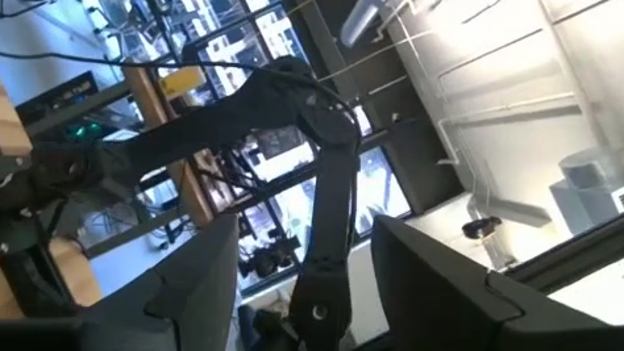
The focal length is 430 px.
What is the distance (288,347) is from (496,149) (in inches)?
167.50

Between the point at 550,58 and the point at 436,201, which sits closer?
the point at 550,58

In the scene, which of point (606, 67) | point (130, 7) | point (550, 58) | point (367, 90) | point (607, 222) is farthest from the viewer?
point (367, 90)

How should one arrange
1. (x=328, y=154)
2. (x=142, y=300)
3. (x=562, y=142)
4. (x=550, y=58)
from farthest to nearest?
1. (x=562, y=142)
2. (x=550, y=58)
3. (x=328, y=154)
4. (x=142, y=300)

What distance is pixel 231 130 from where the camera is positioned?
480 mm

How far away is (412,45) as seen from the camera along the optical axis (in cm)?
470.3

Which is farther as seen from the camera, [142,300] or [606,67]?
[606,67]

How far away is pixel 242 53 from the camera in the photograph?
4362 millimetres

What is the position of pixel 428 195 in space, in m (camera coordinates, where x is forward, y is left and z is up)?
(5.108, -1.340, -0.224)

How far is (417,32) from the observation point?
4.499 meters

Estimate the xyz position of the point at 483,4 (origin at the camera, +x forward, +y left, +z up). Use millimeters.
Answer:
(3383, -1333, 1337)

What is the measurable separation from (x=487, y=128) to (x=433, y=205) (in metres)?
1.246

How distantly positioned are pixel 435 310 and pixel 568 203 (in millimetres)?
3272

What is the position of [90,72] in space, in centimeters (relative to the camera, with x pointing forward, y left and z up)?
(225.0, 123.7, 57.2)

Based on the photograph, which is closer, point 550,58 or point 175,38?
point 550,58

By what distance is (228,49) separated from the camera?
432.5 cm

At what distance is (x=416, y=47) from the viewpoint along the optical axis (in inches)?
184.83

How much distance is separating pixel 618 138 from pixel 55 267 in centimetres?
321.6

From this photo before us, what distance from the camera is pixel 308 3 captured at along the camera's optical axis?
4487 mm

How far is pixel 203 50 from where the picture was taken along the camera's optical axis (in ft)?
13.976

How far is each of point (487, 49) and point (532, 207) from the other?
5.036 ft

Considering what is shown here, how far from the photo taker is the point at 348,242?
1.400 feet

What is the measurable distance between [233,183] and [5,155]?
1.736m
